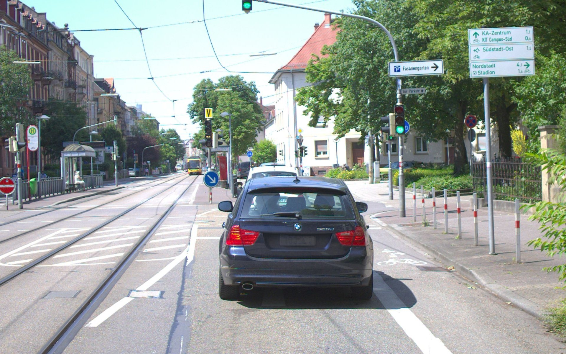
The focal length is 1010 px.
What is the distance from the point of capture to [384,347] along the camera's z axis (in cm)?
865

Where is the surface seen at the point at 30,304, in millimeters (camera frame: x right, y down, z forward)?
(-2810, 1463, 11329)

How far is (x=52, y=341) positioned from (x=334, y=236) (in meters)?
3.18

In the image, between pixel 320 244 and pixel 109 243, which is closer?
pixel 320 244

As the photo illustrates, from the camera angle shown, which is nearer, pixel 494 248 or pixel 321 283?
pixel 321 283

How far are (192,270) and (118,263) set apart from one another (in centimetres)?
149

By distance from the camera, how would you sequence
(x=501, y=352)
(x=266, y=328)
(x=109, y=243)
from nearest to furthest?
1. (x=501, y=352)
2. (x=266, y=328)
3. (x=109, y=243)

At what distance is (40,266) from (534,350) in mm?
9432

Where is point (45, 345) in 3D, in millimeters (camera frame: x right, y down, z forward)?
(-2048, 1481, 8772)

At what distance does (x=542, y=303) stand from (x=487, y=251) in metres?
5.25

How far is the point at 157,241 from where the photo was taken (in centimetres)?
2054

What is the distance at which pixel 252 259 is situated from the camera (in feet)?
34.7

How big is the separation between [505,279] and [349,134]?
62980 millimetres

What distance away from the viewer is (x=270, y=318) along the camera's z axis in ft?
34.2

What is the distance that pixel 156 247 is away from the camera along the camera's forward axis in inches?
743

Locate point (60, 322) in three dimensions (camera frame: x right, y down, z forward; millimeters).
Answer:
(-2189, 1466, 10011)

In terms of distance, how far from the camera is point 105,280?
1355 centimetres

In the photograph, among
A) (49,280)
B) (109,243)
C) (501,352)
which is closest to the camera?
(501,352)

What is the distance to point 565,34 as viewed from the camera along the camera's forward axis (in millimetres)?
35018

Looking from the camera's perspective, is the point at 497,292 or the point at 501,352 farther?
the point at 497,292

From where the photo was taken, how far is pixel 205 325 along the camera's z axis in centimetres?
989

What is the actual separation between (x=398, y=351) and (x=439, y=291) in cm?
444

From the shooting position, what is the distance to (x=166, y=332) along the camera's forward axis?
31.1ft
